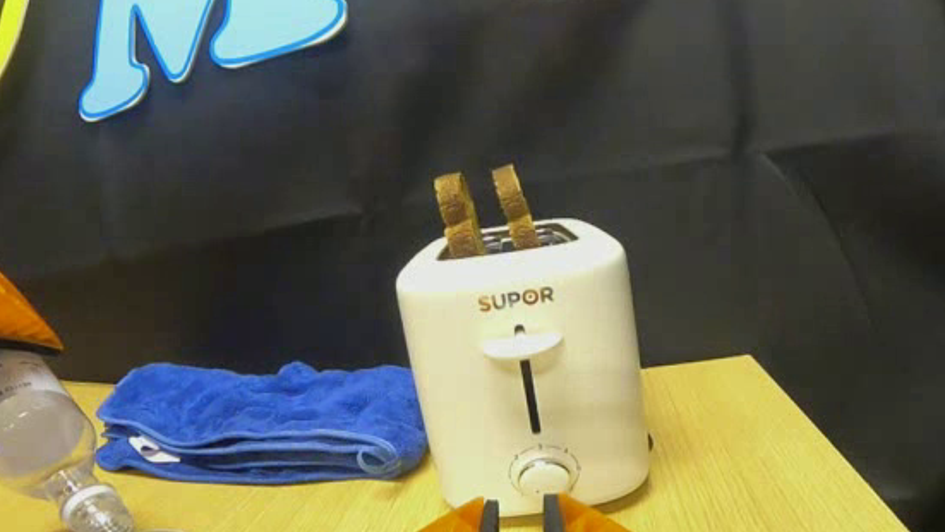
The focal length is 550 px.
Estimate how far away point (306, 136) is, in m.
0.47
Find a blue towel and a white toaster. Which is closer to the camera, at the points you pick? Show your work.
Blue towel: at (300, 424), depth ≈ 36.9 cm
White toaster: at (522, 342), depth ≈ 25.3 cm
Compare the depths: 25.3 < 36.9
Closer to the camera: white toaster
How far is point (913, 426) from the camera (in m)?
0.45
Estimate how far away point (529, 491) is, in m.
0.26
